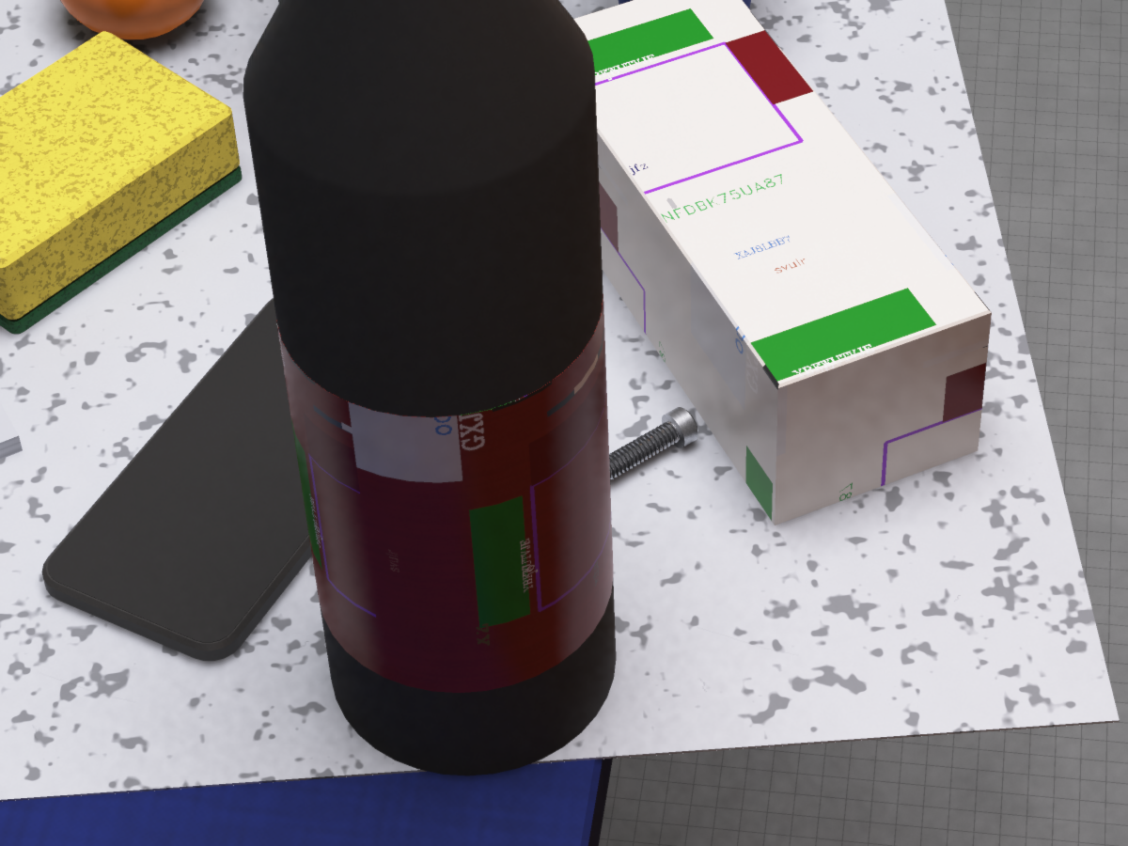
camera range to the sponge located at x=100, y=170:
100.1 centimetres
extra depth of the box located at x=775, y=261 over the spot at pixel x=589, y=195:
18.1 centimetres
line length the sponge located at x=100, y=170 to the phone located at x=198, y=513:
14.6 centimetres
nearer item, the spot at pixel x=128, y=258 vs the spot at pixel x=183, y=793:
The spot at pixel x=183, y=793
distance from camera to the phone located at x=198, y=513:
92.5 centimetres
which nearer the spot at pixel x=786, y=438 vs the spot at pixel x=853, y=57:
The spot at pixel x=786, y=438
